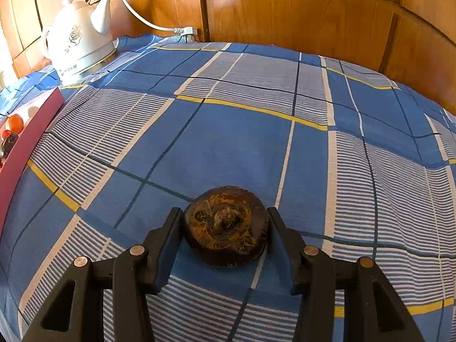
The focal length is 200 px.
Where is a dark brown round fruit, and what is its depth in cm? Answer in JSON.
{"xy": [226, 223], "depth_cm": 9.6}
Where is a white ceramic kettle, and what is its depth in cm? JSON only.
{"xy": [79, 40], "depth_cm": 24.7}
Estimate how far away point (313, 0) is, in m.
0.246
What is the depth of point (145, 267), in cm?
6.7
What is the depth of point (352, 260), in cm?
9.3
